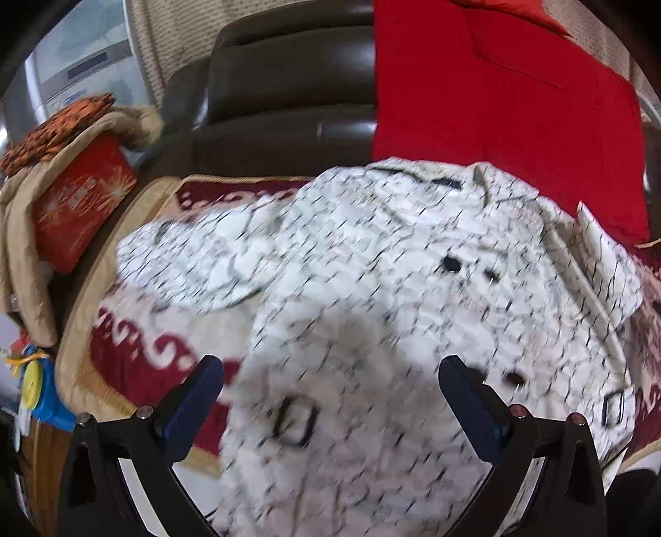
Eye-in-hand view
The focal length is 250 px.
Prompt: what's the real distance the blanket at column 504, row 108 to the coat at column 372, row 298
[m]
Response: About 0.502 meters.

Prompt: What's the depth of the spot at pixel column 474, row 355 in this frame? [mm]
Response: Roughly 215 millimeters from the viewpoint.

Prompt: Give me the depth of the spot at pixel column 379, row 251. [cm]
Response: Maybe 29.7 centimeters.

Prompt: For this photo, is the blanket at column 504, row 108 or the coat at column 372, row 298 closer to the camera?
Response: The coat is nearer.

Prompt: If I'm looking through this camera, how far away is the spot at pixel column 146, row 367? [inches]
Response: Roughly 10.1 inches from the viewpoint.

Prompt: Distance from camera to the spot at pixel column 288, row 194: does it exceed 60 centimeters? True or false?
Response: False.

